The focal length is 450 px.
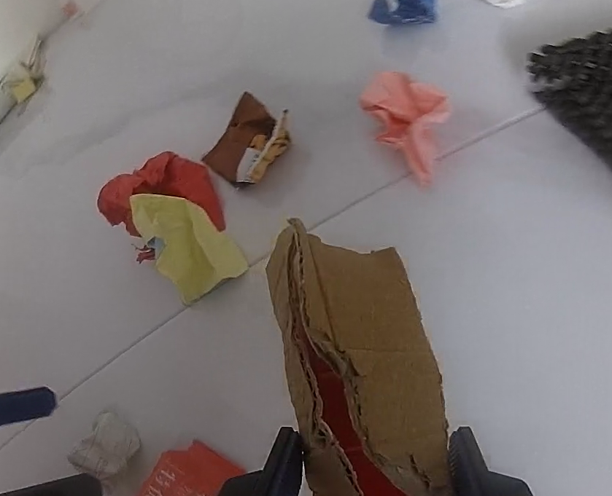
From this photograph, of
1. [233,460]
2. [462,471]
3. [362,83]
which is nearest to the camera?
[462,471]

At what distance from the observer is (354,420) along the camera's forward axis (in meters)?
0.085

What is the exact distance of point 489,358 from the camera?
161 millimetres

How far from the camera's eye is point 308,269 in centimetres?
10.0

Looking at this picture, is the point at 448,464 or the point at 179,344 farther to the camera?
the point at 179,344

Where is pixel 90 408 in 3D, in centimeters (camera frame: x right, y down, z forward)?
(-13.5, 9.1, 24.1)

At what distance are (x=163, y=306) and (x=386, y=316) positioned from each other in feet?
0.578

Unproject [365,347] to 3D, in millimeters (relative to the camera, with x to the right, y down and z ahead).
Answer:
(13, 21, 94)

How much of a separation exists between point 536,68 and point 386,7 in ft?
0.357

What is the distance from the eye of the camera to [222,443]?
0.193m

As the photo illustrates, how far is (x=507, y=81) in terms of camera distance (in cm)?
21.9

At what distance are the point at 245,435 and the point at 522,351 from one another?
0.414 feet

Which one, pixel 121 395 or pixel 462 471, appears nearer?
pixel 462 471

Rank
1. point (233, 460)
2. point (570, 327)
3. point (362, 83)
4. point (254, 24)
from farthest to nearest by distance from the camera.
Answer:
1. point (254, 24)
2. point (362, 83)
3. point (233, 460)
4. point (570, 327)

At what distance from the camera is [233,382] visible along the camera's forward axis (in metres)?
0.205

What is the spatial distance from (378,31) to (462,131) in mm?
115

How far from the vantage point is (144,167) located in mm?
271

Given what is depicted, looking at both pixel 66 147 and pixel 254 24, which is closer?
pixel 254 24

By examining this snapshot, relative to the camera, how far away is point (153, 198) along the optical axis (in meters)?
0.212

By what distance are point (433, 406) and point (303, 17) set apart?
321mm

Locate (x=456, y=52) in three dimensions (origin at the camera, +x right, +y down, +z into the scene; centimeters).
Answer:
(8.5, -12.2, 24.4)

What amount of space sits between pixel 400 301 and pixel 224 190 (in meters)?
0.179

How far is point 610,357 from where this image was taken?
5.53 inches
